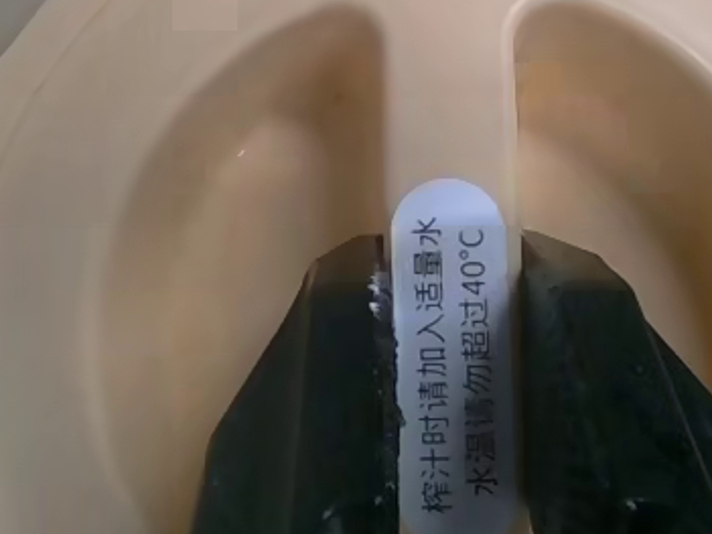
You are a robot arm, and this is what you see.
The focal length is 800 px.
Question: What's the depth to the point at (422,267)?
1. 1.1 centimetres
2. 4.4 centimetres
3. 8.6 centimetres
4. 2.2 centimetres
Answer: 3.

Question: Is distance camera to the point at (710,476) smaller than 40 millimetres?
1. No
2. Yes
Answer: 1.

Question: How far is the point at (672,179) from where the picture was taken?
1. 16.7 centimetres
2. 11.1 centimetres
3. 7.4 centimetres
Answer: 2.

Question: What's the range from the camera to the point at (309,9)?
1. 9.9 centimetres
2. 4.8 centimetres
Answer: 1.

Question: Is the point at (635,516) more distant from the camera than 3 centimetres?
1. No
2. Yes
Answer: 2.

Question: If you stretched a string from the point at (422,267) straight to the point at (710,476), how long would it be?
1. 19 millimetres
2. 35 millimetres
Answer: 2.

